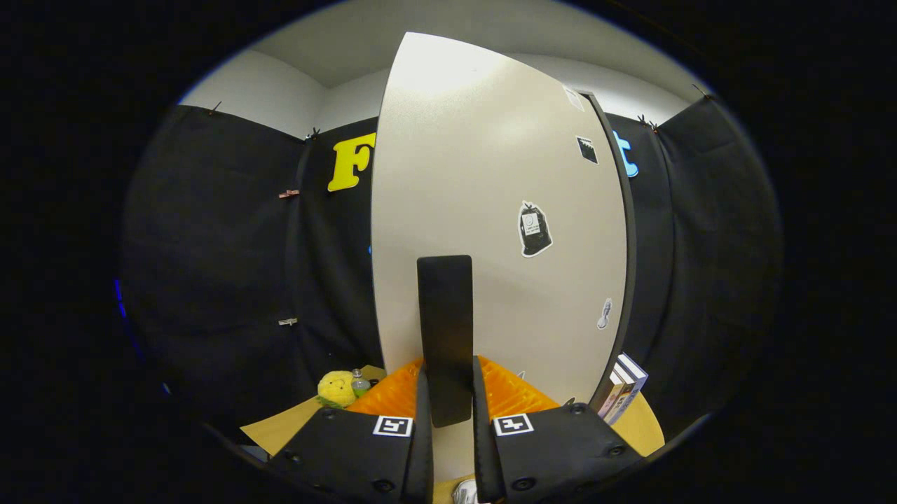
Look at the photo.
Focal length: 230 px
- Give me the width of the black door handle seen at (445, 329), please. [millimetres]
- 27 millimetres
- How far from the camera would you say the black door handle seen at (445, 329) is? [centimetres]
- 11.4 centimetres
